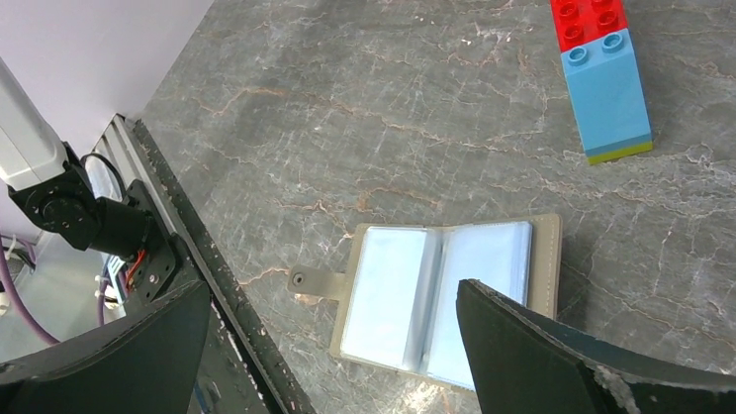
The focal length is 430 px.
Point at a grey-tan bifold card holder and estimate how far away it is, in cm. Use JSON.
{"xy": [395, 291], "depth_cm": 29.3}
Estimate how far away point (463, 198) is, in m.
0.296
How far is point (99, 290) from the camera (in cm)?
56.0
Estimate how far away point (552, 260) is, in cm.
21.9
